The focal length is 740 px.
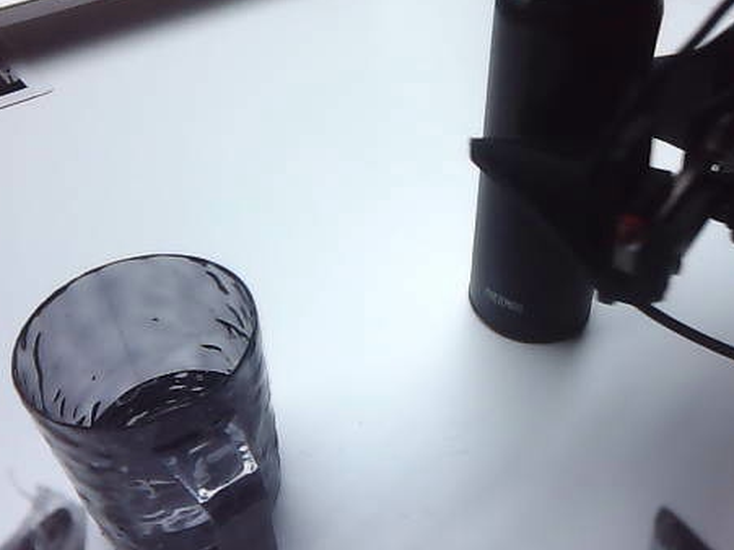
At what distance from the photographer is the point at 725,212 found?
0.798ft

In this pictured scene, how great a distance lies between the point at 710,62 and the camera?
10.28 inches

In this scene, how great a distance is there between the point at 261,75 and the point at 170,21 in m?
0.125

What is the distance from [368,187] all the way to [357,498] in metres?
0.213

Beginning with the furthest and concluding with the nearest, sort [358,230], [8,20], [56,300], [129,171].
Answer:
1. [8,20]
2. [129,171]
3. [358,230]
4. [56,300]

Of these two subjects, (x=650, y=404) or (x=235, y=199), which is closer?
(x=650, y=404)

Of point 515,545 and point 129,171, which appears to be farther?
point 129,171

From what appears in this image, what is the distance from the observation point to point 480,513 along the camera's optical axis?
30.6cm

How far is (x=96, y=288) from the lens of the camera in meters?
0.280

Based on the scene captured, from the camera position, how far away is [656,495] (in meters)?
0.308

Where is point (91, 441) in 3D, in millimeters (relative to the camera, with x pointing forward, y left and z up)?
(233, 82, -50)

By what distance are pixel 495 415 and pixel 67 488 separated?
0.185 meters

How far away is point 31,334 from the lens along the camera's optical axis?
0.260 metres

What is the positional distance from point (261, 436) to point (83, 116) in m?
0.350

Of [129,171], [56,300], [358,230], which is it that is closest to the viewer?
[56,300]

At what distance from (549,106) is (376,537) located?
7.23 inches

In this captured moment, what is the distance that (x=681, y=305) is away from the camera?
384mm

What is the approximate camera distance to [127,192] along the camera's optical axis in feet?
1.545

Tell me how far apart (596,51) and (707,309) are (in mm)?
186

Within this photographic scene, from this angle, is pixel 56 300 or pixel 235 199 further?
pixel 235 199

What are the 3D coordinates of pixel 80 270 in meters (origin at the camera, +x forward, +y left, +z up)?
(0.421, 0.156, 0.003)

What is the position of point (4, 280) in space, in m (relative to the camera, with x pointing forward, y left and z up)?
(0.418, 0.194, -0.002)

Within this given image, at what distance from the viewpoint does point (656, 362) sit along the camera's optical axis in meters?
0.358
